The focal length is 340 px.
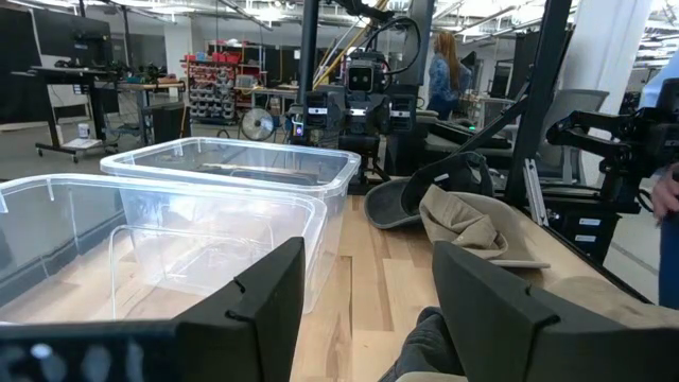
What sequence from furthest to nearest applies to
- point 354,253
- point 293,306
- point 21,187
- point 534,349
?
point 354,253
point 21,187
point 293,306
point 534,349

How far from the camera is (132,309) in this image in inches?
12.63

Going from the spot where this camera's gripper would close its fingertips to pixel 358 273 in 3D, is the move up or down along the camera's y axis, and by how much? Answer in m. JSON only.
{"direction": "down", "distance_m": 0.076}

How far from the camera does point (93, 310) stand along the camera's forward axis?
1.035ft

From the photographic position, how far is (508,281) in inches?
3.05

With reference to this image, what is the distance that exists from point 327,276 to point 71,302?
0.249 meters

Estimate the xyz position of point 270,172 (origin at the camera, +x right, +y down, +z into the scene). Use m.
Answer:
(-0.098, -0.027, 0.463)

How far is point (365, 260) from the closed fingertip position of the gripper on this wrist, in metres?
0.326

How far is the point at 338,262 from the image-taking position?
42.2cm

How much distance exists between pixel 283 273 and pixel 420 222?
0.461 meters

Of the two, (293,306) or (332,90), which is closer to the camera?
(293,306)

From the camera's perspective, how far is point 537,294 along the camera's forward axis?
71mm

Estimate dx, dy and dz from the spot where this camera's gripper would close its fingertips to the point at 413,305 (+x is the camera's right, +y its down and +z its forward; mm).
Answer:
(63, 98, 247)

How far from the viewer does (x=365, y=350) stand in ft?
0.970

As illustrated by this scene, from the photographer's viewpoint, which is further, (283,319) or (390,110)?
(390,110)

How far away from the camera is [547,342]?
5.9cm

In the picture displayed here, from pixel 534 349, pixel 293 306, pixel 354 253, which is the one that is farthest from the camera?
pixel 354 253

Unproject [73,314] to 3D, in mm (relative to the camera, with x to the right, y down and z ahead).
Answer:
(-244, 111, 308)

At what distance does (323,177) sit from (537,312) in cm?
39.4

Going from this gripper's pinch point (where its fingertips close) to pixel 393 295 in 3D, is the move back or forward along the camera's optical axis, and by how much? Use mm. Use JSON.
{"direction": "forward", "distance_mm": 260}

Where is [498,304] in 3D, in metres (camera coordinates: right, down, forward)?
(0.033, 0.024, 0.072)

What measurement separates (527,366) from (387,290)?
32.2 centimetres

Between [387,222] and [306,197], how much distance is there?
10.23 inches

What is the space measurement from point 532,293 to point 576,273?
451 millimetres

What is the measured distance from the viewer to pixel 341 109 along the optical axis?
0.597m

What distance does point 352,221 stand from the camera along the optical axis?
52.8 centimetres

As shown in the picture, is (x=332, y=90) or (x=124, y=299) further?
(x=332, y=90)
